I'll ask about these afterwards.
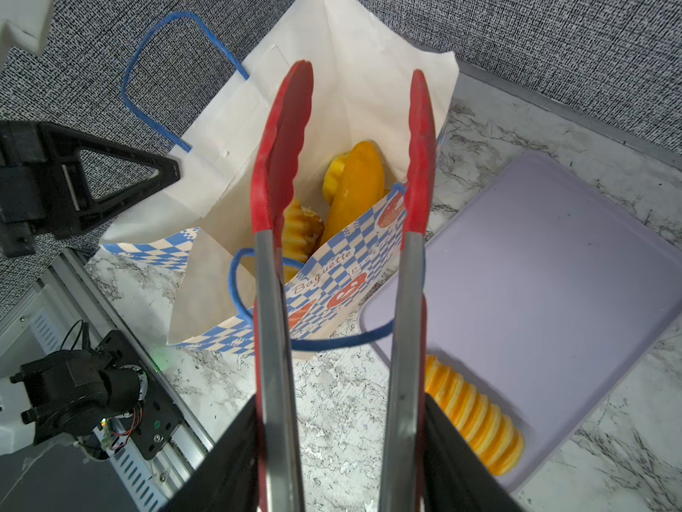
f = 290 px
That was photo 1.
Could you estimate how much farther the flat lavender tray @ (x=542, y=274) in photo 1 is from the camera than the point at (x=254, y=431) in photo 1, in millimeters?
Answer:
320
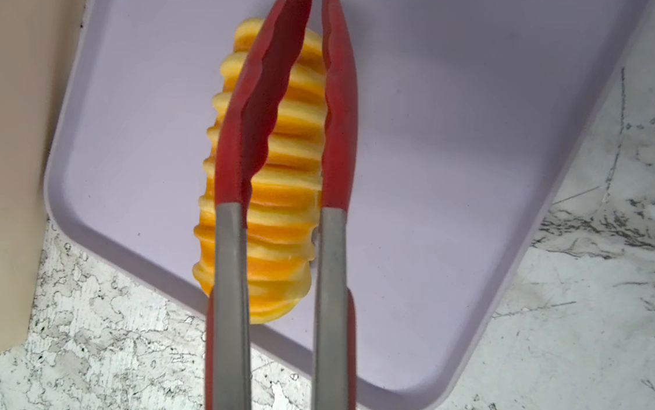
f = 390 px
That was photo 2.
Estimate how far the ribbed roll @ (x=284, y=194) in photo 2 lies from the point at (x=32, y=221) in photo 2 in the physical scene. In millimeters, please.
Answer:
180
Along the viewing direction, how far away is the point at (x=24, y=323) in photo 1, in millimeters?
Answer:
543
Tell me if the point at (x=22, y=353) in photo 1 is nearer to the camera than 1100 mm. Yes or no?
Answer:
Yes.
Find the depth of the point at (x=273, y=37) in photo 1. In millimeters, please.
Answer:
237
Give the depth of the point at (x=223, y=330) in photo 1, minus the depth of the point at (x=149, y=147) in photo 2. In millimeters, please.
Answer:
-45
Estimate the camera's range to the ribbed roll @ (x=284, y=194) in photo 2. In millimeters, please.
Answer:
180
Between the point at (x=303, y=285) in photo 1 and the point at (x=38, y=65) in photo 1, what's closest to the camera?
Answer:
point at (x=303, y=285) in photo 1
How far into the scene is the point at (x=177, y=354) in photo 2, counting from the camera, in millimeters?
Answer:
241
